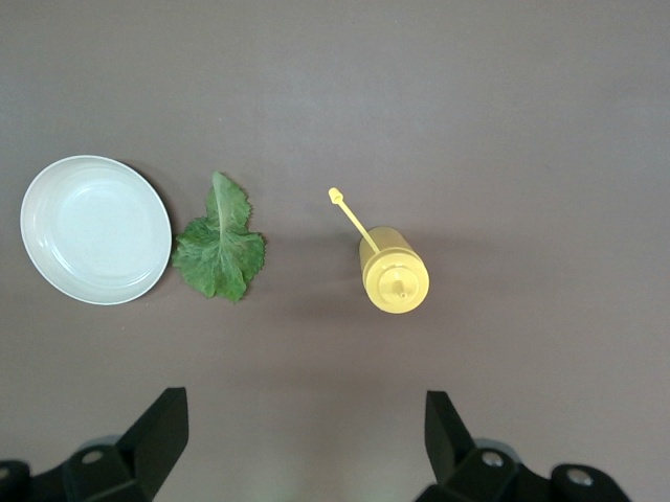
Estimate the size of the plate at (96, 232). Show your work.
Actual size ≈ 19.9 cm
Opposite edges: (33, 182), (159, 277)
Size in the image = √((159 - 33)² + (277 - 182)²) = 158 px
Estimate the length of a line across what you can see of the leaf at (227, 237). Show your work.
Actual size ≈ 14.1 cm
Opposite edges: (197, 290), (247, 203)
Size in the image = √((247 - 197)² + (290 - 203)²) = 100 px
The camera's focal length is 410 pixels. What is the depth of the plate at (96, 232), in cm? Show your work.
Depth = focal length · actual size / size in the image = 410 · 19.9 / 158 = 51.6 cm
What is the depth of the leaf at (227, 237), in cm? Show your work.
Depth = focal length · actual size / size in the image = 410 · 14.1 / 100 = 57.8 cm
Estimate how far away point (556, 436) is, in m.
0.606
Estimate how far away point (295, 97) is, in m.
0.512
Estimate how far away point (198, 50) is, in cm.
50.3
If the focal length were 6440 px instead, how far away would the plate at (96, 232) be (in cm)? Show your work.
Depth = focal length · actual size / size in the image = 6440 · 19.9 / 158 = 811.1 cm
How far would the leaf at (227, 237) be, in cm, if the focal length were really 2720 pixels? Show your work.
Depth = focal length · actual size / size in the image = 2720 · 14.1 / 100 = 383.5 cm
